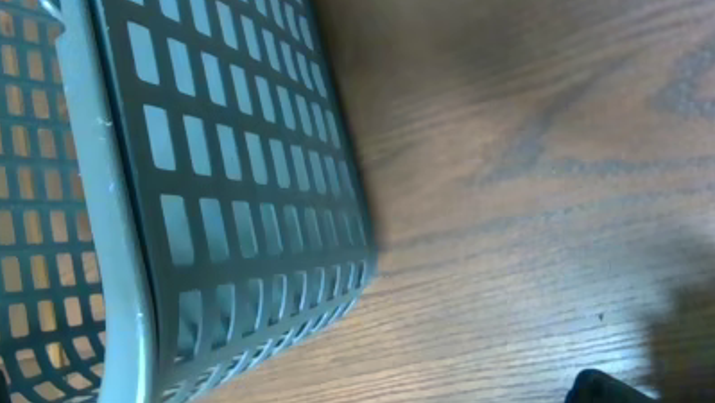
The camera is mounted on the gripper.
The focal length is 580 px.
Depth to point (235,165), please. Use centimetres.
Close to 24 centimetres.
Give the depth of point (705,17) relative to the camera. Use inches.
Roughly 14 inches.
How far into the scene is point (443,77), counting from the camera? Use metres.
0.41 metres from the camera.
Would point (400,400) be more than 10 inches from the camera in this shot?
Yes.
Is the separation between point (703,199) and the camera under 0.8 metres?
Yes.
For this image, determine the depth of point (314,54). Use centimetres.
Approximately 40 centimetres.
